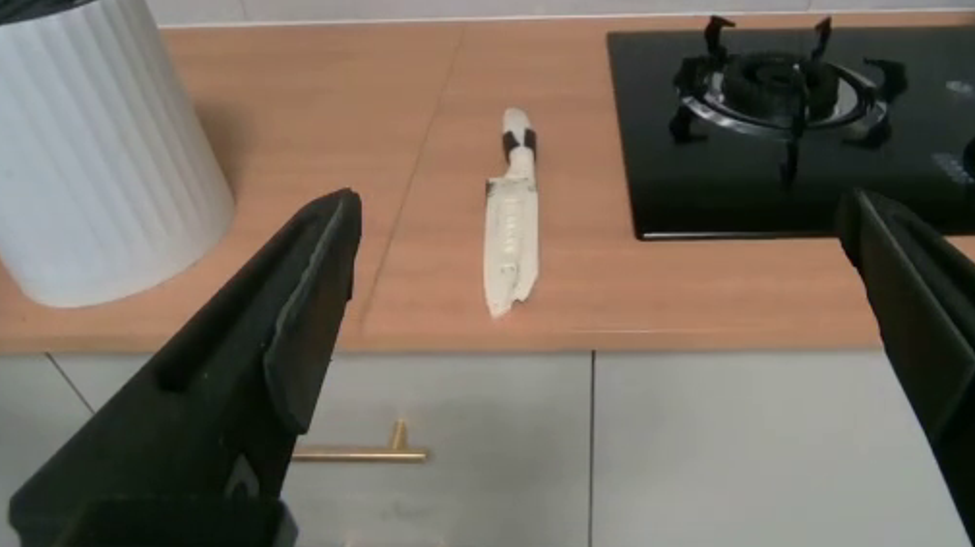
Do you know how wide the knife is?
about 3.8 cm

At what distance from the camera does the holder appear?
about 38.5 cm

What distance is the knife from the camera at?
about 46.3 cm

